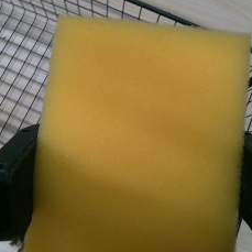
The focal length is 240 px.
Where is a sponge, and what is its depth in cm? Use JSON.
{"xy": [144, 137], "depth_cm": 7.9}
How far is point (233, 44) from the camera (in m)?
0.079
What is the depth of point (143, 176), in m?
0.078
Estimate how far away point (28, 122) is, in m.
0.220
